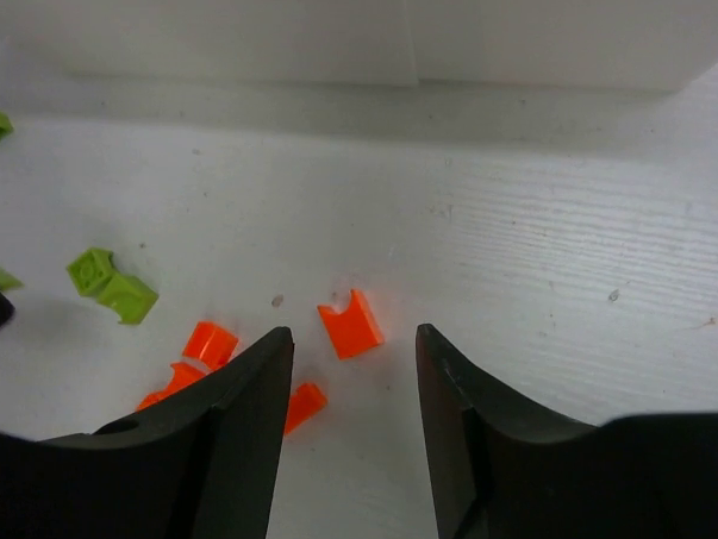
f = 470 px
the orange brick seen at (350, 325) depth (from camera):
7.1 in
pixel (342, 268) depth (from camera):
7.5 in
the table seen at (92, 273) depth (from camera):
8.0 in
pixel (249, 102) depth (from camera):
8.2 in
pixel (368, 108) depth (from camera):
7.7 in
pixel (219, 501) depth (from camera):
3.1 in
